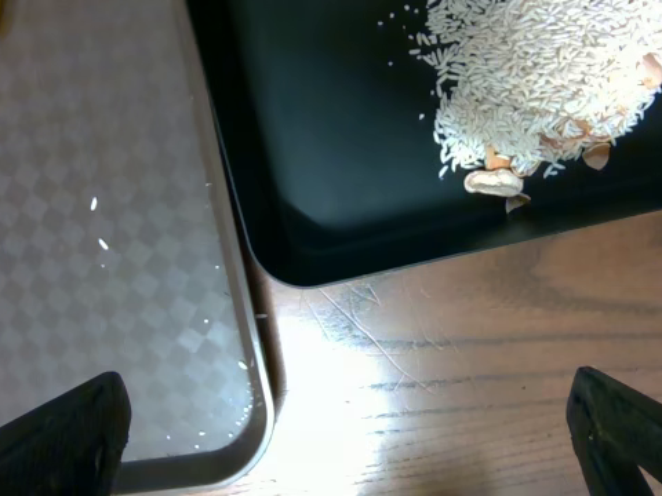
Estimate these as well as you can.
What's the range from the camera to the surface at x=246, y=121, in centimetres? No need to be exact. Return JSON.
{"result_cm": 23}
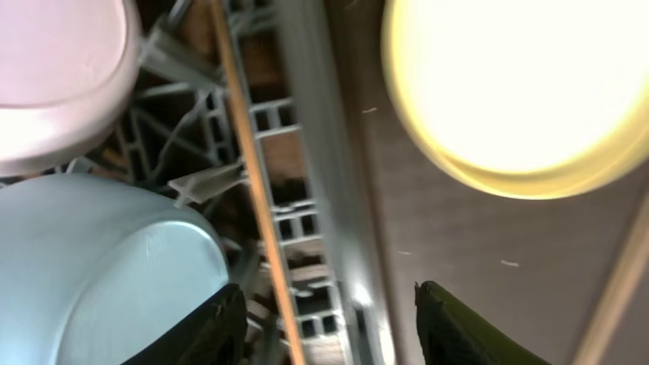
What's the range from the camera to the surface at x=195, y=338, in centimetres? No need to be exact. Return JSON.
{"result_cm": 6}
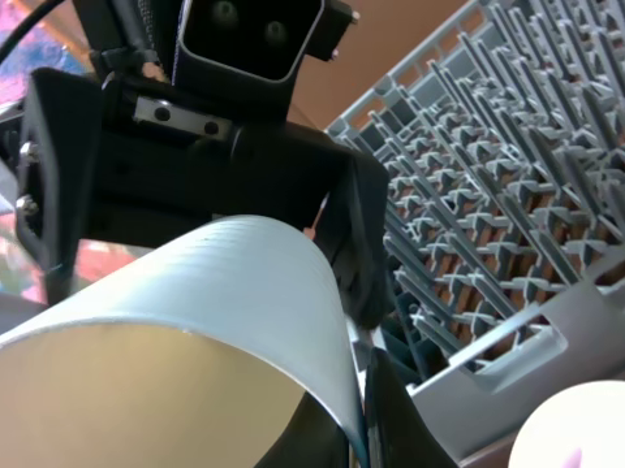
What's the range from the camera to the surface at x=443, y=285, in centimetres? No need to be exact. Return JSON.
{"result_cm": 43}
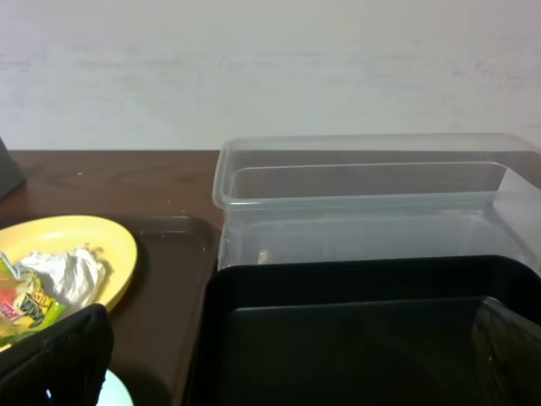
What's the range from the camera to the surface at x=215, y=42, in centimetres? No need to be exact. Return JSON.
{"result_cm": 54}
